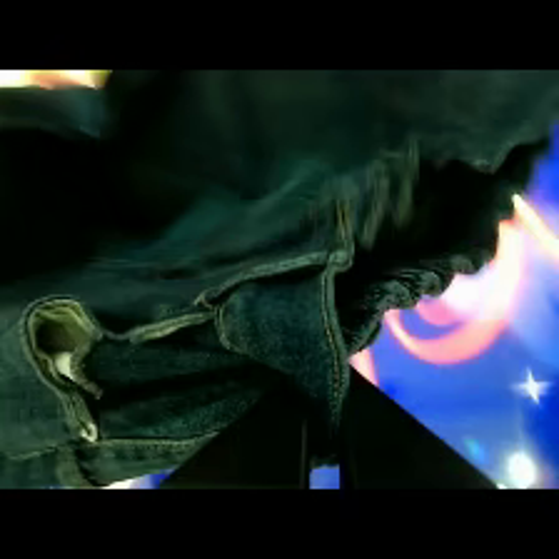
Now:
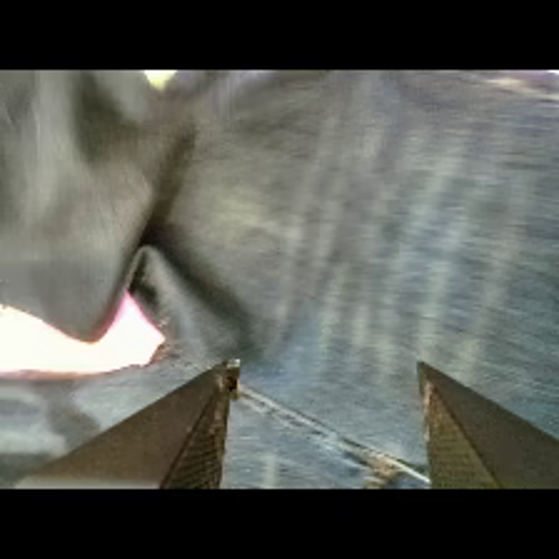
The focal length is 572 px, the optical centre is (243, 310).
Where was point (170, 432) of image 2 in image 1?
on the gripper
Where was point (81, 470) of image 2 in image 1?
on the gripper
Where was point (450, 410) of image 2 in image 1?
on the gripper
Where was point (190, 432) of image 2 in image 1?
on the gripper
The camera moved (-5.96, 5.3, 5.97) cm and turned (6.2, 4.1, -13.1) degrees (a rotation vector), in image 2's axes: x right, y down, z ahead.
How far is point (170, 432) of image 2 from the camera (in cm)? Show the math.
Match in image 1: it moves with the camera, so can't triangulate
Estimated depth ≈ 11.8 cm
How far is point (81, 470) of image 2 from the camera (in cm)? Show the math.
Match in image 1: it moves with the camera, so can't triangulate
Estimated depth ≈ 10.3 cm
